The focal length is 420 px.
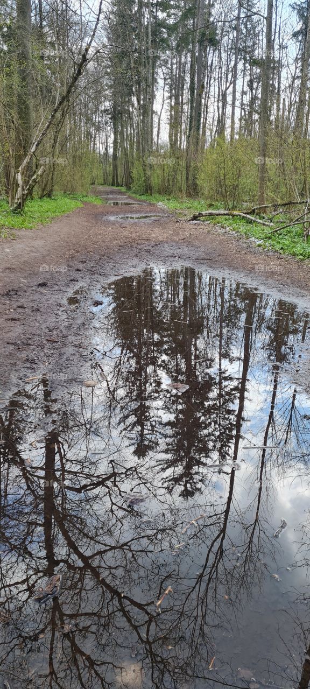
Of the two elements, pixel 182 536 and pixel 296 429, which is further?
pixel 296 429

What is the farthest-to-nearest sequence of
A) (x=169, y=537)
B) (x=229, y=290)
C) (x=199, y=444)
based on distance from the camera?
(x=229, y=290) → (x=199, y=444) → (x=169, y=537)

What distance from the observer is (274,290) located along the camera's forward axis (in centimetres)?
702

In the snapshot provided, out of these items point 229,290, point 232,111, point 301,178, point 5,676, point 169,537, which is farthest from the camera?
point 232,111

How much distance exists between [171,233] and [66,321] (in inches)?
357

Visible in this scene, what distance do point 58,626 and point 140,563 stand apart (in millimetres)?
452

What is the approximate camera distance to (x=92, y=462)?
2.68 metres

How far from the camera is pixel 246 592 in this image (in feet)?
6.07

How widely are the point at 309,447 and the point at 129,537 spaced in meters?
1.48

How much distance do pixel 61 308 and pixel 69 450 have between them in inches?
134

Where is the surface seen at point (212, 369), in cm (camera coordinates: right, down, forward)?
(57, 25, 409)

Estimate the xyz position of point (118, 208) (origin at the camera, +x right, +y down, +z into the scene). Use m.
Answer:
(-2.03, -7.52, 22.88)

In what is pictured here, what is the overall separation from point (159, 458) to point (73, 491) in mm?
600

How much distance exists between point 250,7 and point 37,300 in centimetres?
2912

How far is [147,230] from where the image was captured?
1398 centimetres

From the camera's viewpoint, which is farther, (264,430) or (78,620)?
(264,430)

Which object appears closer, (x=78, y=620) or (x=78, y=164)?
(x=78, y=620)

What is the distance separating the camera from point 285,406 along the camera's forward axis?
341 centimetres

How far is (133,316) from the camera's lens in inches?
220

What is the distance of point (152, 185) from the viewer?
1225 inches

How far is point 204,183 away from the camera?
2002 centimetres

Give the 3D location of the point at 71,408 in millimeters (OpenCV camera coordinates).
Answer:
(-659, 507, 3271)

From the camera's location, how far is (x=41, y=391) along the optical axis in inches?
140
